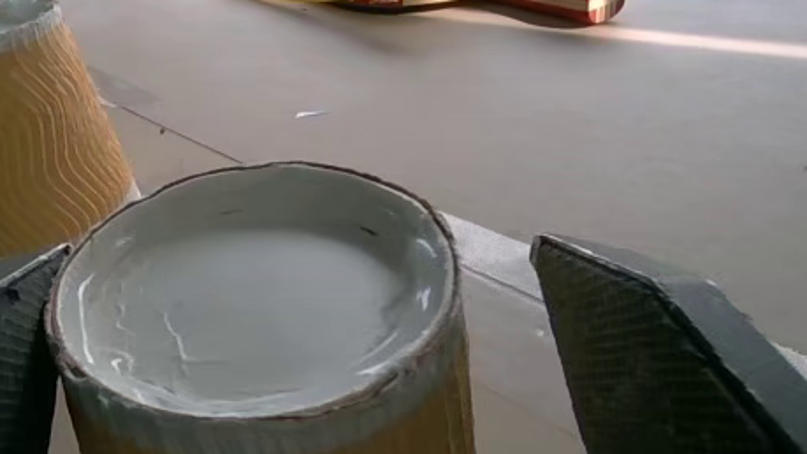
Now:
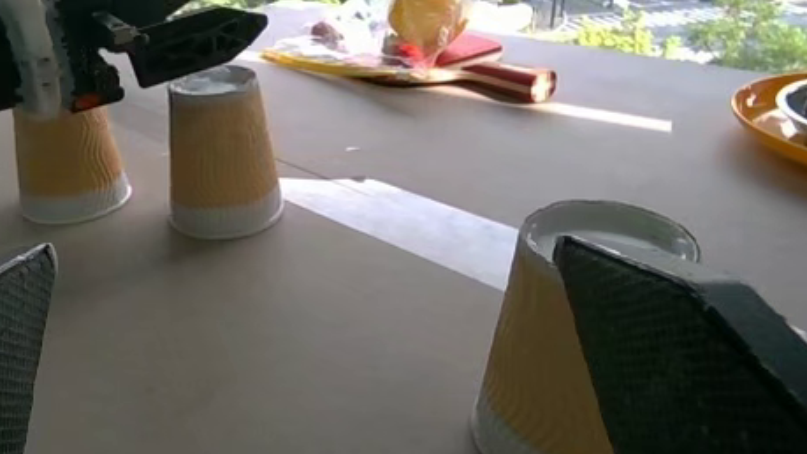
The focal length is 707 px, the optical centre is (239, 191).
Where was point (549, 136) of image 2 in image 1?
[622, 75]
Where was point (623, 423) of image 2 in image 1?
on the gripper
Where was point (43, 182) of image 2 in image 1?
out of view
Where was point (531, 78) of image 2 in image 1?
out of view
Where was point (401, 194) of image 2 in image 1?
hidden
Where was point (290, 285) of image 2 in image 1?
hidden
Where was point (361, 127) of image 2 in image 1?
[326, 78]
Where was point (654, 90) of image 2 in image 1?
out of view
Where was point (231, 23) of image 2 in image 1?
moved
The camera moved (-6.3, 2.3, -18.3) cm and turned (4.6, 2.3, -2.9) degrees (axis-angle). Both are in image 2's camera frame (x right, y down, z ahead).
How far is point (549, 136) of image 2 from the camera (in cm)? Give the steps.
In image 1: (622, 75)
Lens distortion: small
Without the rotation = (622, 75) rotated by (-4.6, -2.3, 2.9) degrees = (587, 153)
Disparity in x = 587 - 549 = 38 px
Pixels from centre = 587 - 239 = 348 px
Depth = (focal length * move right - pixels from centre * move ahead) / disparity = (707 * (-6.3) - 348 * (-18.3)) / 38 = (-4454.1 - (-6368.4)) / 38 = 1914.3 / 38 = 50.4 cm
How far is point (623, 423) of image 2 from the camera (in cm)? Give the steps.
In image 1: it moves with the camera, so can't triangulate
Depth: about 8.5 cm
